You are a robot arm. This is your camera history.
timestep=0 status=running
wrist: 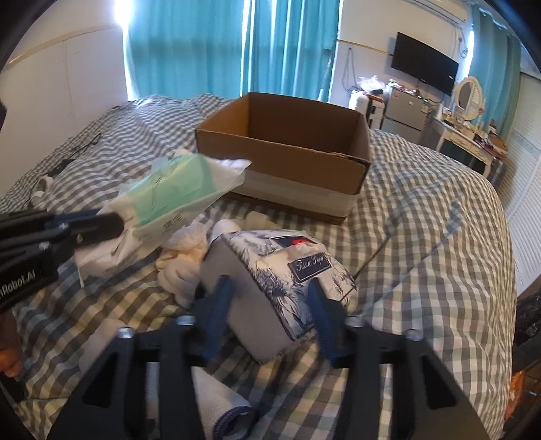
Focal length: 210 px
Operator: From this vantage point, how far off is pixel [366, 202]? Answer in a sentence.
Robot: It's roughly 31.1 cm from the lens.
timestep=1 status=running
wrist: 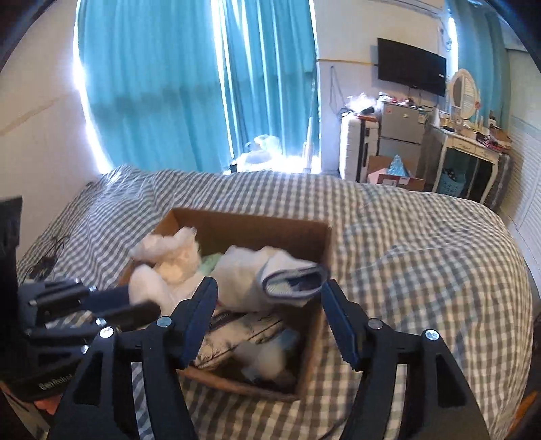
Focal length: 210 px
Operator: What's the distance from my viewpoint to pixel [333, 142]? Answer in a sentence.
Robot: Pixel [333, 142] sits about 191.8 cm away.
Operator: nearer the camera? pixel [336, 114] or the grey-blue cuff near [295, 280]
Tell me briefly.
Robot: the grey-blue cuff near [295, 280]
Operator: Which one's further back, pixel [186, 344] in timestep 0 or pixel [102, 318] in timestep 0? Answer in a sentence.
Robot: My answer is pixel [102, 318] in timestep 0.
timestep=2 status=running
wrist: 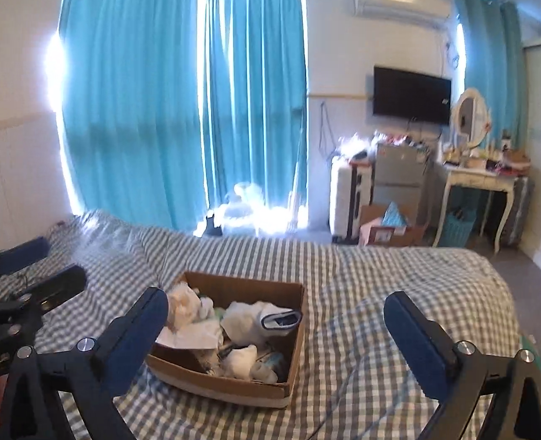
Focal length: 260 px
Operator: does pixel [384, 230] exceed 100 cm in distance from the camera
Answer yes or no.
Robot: Yes.
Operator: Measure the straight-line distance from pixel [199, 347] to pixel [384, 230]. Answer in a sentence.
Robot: The distance is about 149.5 cm.
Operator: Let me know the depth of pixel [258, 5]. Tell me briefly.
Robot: 174.8 cm, roughly.
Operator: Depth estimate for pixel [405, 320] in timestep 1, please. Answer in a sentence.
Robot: That's 19.9 cm.
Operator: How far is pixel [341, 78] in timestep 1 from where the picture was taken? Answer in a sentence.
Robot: Pixel [341, 78] in timestep 1 sits about 147.5 cm away.
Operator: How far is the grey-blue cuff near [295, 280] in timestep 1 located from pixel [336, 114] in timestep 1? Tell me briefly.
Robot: Best guess: 201.1 cm.
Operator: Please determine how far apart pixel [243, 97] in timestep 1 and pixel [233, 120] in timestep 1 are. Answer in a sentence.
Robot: They're about 27.1 cm apart.
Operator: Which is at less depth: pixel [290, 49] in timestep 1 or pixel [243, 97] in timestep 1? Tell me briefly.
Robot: Looks like pixel [290, 49] in timestep 1.
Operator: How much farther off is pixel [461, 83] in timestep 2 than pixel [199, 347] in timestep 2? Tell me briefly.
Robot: Roughly 123.4 cm.
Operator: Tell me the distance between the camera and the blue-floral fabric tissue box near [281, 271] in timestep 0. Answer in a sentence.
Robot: The depth is 11.9 cm.
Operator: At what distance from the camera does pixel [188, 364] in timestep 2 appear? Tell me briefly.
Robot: Maybe 35.8 cm.
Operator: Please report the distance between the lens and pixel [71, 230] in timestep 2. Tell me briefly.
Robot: Roughly 80.6 cm.
